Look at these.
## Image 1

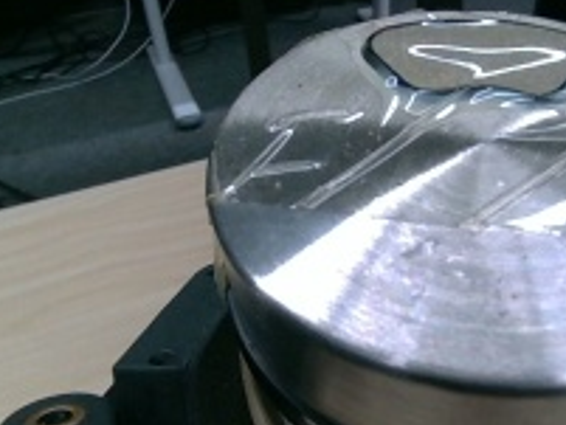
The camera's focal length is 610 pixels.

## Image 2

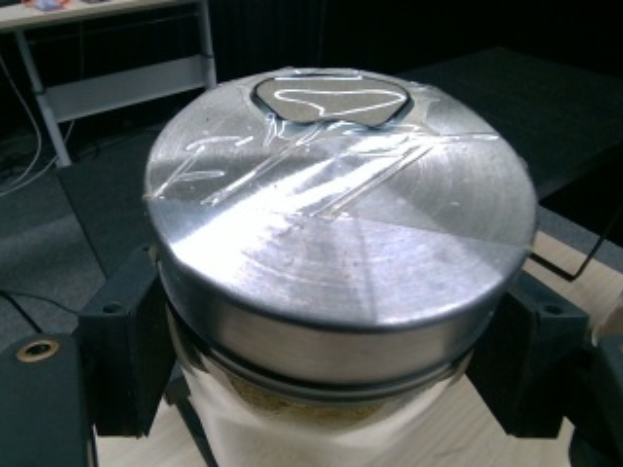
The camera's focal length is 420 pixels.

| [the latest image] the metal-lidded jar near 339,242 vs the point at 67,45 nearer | The metal-lidded jar near 339,242 |
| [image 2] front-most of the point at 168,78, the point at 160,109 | The point at 168,78 |
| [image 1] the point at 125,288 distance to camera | 36 cm |
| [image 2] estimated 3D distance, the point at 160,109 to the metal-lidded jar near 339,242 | 228 cm |
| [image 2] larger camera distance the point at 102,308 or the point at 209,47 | The point at 209,47 |
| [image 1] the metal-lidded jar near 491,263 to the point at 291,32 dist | 214 cm |
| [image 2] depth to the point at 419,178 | 7 cm |
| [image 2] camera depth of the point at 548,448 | 38 cm |
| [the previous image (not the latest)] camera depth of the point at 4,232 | 41 cm |
